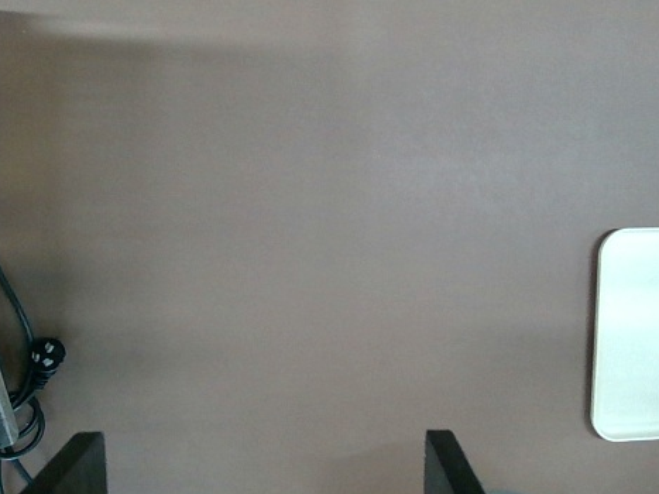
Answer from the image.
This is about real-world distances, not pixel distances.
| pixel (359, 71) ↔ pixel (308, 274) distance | 23 cm |
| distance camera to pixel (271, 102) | 58 cm |
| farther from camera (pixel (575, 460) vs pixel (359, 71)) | pixel (575, 460) |
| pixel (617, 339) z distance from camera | 65 cm |
